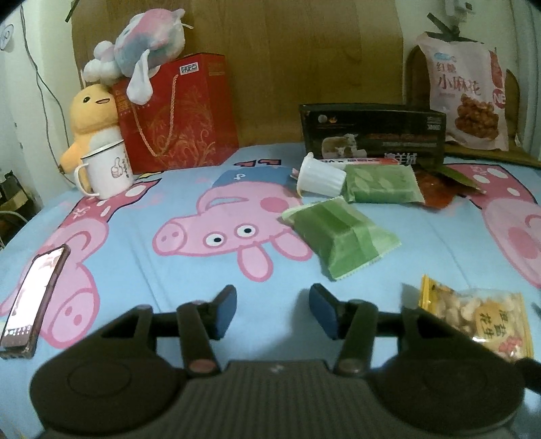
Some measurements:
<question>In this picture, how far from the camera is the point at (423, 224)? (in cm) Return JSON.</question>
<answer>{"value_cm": 20.4}</answer>
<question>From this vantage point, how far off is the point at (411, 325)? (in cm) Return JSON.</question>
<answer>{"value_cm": 7.1}</answer>
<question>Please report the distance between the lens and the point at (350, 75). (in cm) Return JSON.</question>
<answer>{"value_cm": 40.4}</answer>
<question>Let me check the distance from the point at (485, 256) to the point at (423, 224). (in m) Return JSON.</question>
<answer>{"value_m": 0.068}</answer>
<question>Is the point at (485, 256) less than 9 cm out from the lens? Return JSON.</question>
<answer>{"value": false}</answer>
